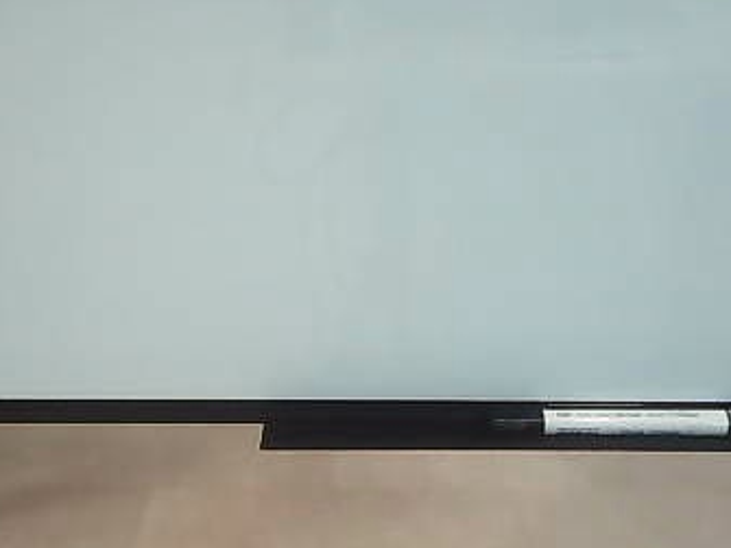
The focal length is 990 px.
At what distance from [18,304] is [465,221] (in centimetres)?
25.3

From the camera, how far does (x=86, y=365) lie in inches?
22.19

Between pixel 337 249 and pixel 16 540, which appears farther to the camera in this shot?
pixel 16 540

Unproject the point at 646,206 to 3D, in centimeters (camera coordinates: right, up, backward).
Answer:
(14.8, 3.5, -54.1)

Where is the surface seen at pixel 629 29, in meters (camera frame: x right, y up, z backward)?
(0.128, 0.119, -0.502)

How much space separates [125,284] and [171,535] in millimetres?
1084

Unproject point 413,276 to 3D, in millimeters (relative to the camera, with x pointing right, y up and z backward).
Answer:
(26, -1, -551)

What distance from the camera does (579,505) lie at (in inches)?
64.09

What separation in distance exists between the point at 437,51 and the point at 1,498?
137.4 cm

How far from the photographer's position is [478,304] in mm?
560

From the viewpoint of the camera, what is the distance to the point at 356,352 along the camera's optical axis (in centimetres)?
56.8

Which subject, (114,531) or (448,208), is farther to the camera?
(114,531)

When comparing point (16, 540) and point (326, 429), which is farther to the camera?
point (16, 540)

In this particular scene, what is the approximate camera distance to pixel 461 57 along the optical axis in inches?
19.84

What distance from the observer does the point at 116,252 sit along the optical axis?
538mm

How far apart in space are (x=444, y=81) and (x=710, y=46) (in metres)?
0.13

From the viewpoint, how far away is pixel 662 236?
0.55 m

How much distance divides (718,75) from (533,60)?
92 millimetres

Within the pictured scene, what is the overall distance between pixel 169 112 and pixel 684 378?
327 millimetres

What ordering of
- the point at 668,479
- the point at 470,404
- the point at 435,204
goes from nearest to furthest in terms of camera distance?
the point at 435,204 → the point at 470,404 → the point at 668,479

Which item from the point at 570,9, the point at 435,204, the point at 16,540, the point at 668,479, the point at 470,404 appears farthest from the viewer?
the point at 668,479

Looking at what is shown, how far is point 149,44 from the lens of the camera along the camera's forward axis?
1.618 feet

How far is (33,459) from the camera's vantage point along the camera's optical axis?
1.72m
